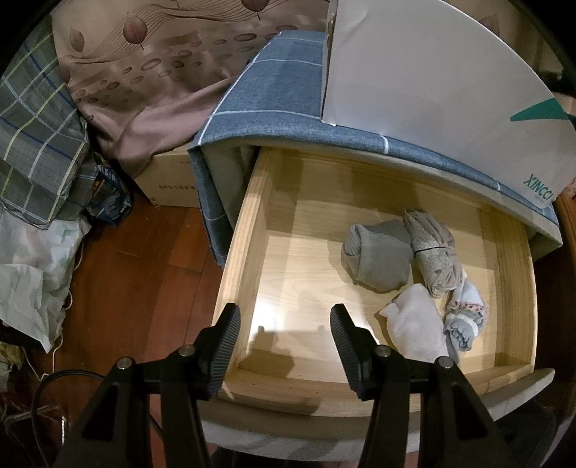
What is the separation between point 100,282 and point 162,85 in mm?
630

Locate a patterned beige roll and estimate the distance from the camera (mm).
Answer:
[434,252], 205 mm

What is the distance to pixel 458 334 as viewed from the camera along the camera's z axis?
0.613 ft

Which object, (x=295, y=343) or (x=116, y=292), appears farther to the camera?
(x=116, y=292)

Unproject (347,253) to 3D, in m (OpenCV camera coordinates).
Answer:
(0.064, 0.006, 0.219)

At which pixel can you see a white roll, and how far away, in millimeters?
(414, 326), 172 millimeters

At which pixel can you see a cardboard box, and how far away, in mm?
(169, 180), 515 mm

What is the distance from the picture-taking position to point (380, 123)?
0.411 feet

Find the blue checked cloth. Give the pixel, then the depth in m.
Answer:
(266, 90), 0.155 m

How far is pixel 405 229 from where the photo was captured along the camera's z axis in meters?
0.23

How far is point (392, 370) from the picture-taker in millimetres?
61

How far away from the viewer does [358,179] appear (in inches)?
11.46

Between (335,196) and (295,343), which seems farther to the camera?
(335,196)

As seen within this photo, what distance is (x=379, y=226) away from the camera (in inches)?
8.85

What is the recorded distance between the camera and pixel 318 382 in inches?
7.56

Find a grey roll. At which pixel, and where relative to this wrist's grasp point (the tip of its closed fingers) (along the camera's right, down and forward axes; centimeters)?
(380,257), offset (9.7, -2.4, 7.9)

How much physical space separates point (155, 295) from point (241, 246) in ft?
1.67

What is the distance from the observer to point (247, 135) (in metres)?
0.13

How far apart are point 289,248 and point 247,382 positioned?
0.495 ft

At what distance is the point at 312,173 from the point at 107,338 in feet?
2.37

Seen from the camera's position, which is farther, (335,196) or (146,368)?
(335,196)

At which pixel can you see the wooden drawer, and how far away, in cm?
(252, 230), 18.3 cm

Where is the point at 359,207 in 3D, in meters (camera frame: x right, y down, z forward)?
(0.098, -0.053, 0.274)
